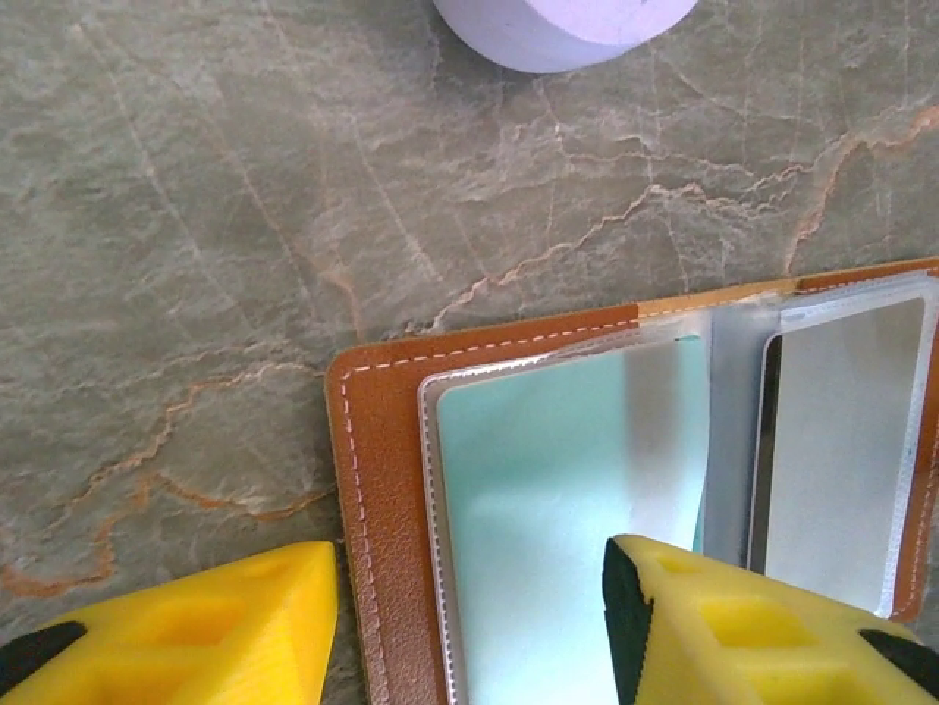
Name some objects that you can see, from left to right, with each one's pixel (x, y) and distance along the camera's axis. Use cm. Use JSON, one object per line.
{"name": "brown leather card holder", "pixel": [371, 389], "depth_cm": 8.7}
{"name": "white cylindrical object", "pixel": [527, 35], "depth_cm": 7.3}

